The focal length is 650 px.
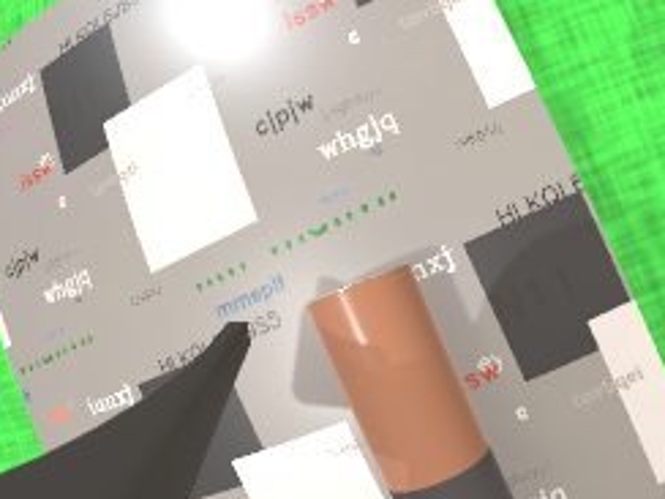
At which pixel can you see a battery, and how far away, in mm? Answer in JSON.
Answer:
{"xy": [423, 432], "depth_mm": 109}

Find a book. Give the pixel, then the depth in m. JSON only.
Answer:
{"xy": [295, 175], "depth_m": 0.137}

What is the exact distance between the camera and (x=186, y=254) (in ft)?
0.48

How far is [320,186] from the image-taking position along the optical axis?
0.14m

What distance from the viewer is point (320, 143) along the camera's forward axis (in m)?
0.14

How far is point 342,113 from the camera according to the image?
0.437ft

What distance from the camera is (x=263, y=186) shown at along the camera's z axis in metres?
0.14

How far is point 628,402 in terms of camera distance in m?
0.12
